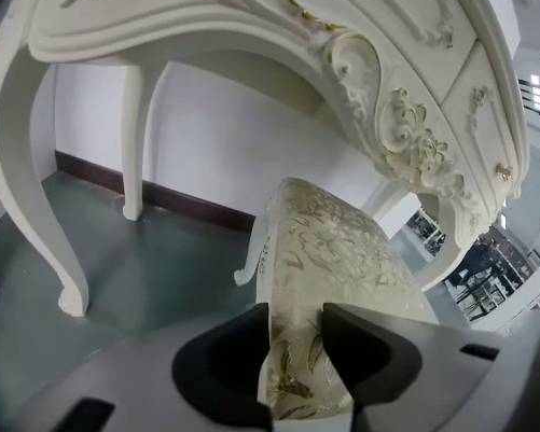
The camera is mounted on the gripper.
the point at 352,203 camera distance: 27.0 inches.
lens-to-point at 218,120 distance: 18.9 inches.
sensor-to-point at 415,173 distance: 5.0 inches.
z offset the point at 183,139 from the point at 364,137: 15.7 inches.
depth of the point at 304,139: 20.4 inches.
